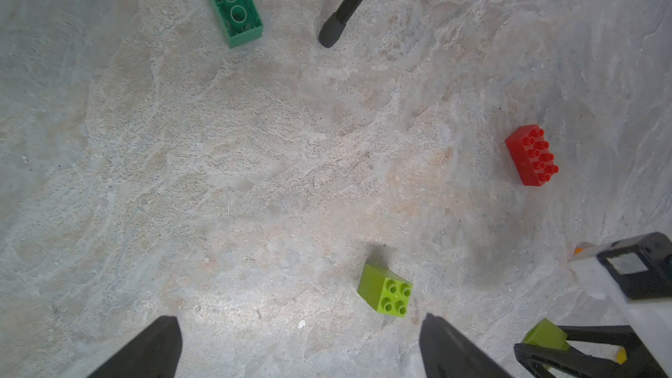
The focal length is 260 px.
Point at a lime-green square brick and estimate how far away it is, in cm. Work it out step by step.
Pixel: (383, 290)
Edges: (359, 284), (409, 297)
Size in the image = sqrt((409 - 359)^2 + (297 - 284)^2) = 52 px
Actual size ≈ 4.7 cm
Distance from the camera = focal length * actual size / size in the image = 260 * 4.7 / 52 = 23.5 cm
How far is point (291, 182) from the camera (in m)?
0.246
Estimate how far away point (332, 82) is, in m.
0.250
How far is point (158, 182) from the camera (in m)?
0.217
